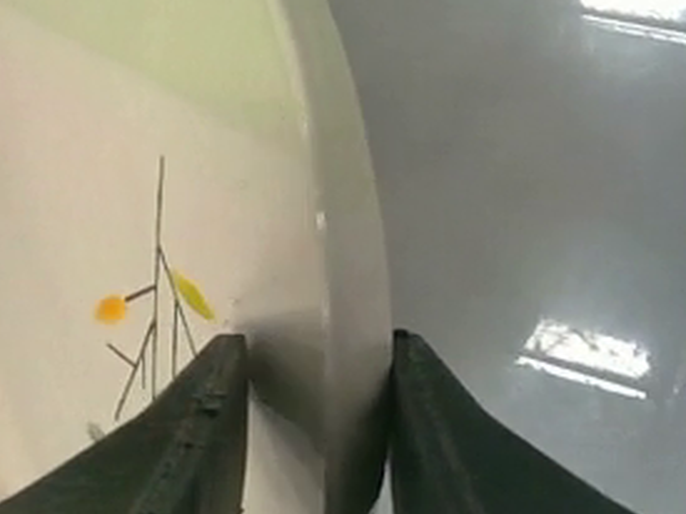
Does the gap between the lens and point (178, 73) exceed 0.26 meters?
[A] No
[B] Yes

A

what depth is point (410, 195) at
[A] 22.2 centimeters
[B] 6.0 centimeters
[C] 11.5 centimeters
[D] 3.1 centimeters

A

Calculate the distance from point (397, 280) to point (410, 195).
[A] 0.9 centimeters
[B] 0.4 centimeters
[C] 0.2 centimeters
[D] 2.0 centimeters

D

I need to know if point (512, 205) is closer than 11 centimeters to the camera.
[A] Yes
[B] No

B

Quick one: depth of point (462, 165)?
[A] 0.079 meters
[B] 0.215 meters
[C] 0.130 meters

B

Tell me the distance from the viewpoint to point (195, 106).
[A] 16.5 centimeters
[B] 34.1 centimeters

A

